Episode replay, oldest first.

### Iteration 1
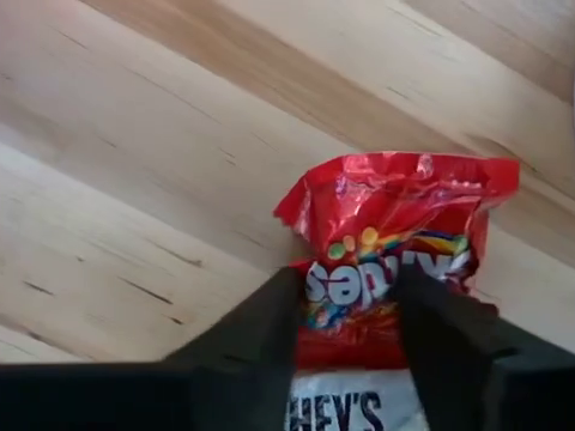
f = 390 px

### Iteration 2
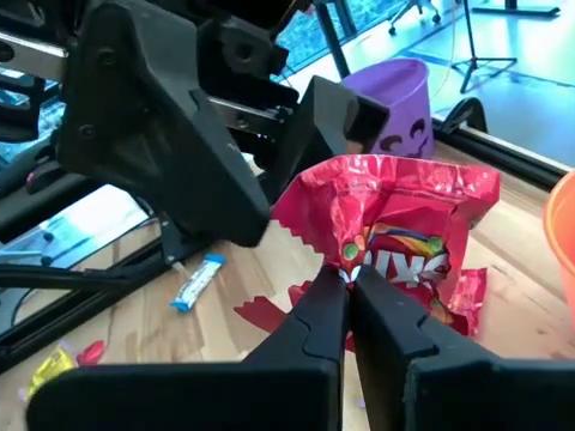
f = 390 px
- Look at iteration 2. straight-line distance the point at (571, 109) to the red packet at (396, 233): 216 cm
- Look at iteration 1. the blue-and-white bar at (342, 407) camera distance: 10 cm
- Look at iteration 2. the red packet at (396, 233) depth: 11 cm
